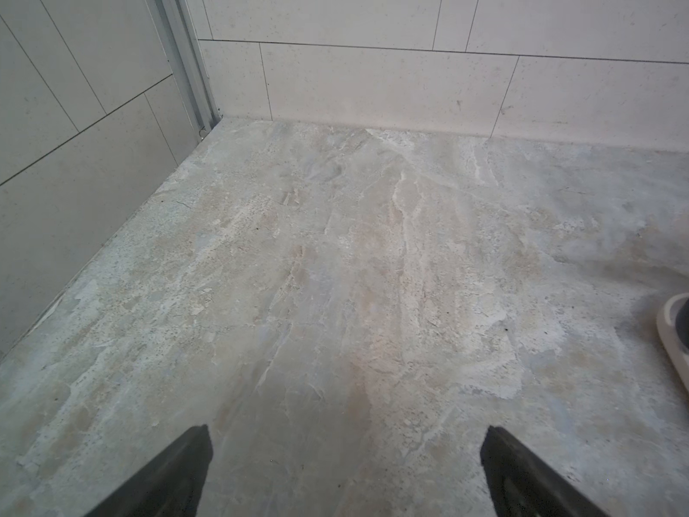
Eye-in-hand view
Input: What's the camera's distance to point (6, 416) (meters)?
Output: 0.158
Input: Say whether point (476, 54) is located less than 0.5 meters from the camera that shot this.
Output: Yes
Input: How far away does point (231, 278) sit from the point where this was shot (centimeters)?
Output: 22.1
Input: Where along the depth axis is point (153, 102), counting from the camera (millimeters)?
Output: 360
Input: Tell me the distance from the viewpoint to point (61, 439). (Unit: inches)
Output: 5.9
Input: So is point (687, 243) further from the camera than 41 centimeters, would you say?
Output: No
